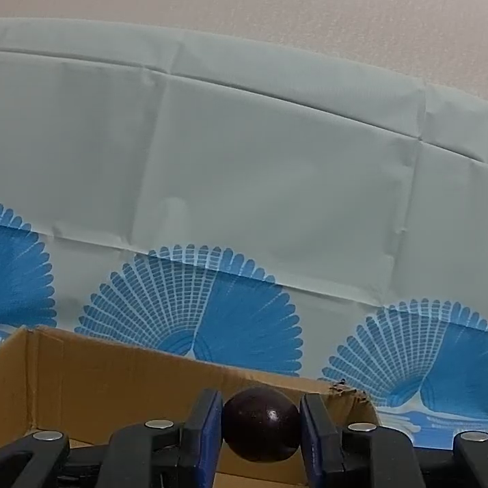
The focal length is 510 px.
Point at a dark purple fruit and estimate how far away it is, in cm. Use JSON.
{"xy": [261, 434], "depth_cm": 12.7}
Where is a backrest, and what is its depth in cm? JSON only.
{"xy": [199, 167], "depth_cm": 58.6}
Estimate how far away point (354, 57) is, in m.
0.727
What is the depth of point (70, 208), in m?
0.570
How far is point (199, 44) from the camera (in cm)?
58.3
